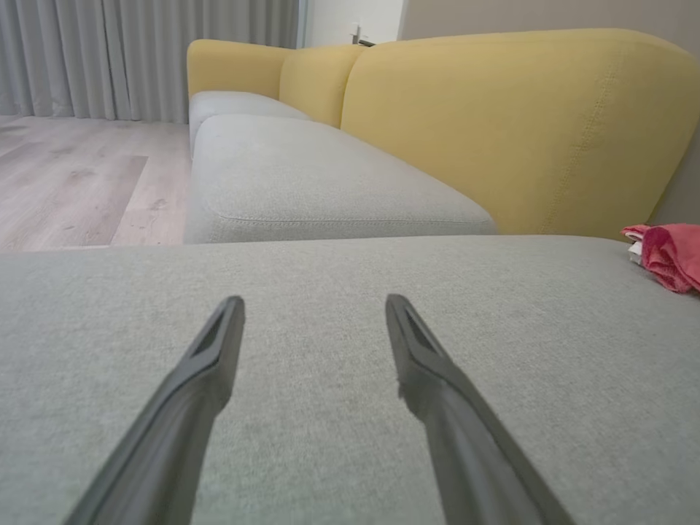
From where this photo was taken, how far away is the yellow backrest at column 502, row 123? 76.3cm
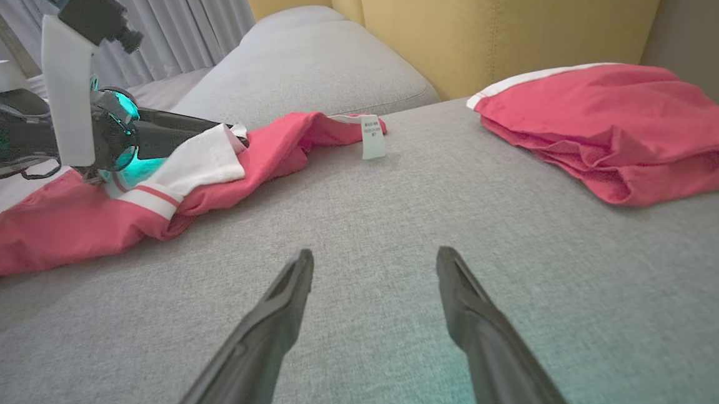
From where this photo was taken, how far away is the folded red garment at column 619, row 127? 16.8cm
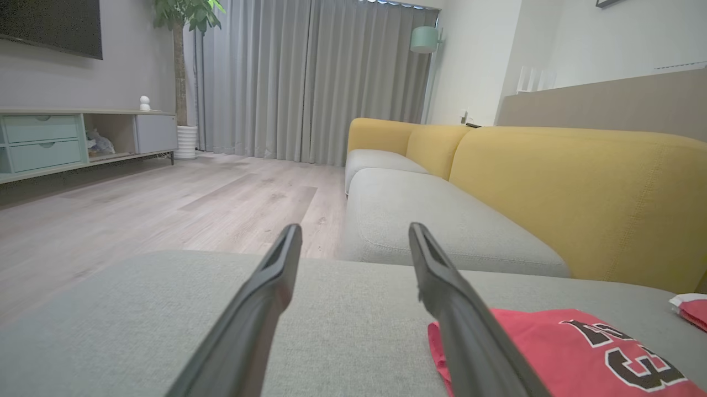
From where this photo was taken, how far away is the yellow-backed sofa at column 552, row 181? 82.1cm
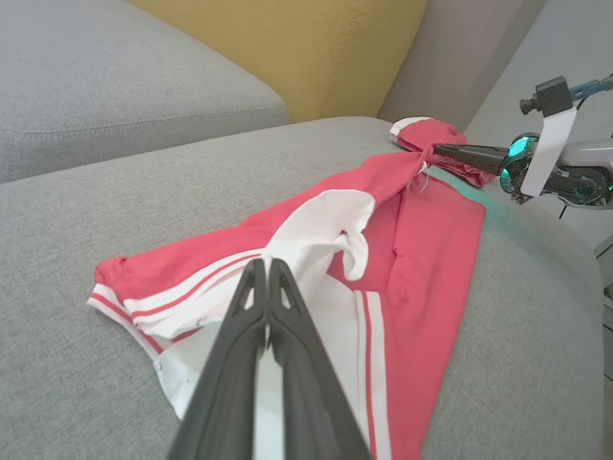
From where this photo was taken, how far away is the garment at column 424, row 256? 28.4cm
